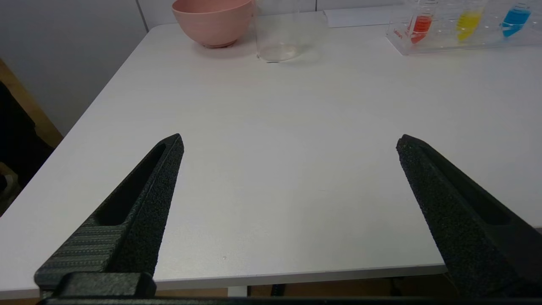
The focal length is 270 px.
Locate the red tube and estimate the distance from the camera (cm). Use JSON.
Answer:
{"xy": [419, 26], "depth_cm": 41.8}

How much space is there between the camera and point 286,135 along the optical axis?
0.32 m

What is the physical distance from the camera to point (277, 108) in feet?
1.18

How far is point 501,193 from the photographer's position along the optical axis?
245 millimetres

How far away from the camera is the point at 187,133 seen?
340mm

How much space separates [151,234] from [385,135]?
0.28 meters

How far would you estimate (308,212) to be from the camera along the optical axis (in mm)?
248

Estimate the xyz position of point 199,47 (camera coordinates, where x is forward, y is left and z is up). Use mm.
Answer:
(512, 129, 194)

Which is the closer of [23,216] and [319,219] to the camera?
[319,219]

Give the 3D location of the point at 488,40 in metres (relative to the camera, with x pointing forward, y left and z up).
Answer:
(0.429, -0.349, 0.174)

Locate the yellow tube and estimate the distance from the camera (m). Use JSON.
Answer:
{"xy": [469, 20], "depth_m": 0.415}

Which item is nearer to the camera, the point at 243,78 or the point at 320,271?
the point at 320,271

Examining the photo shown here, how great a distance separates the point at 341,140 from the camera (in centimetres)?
30.9

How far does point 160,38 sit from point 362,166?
47.8 cm

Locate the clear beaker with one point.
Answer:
(281, 36)

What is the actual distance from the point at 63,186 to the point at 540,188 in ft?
1.55

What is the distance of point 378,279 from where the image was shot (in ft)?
0.73

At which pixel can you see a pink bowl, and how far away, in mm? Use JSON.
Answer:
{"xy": [211, 20], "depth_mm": 444}

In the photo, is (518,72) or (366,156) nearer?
(366,156)

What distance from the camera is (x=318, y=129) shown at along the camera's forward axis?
0.33 meters

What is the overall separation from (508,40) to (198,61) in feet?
1.64
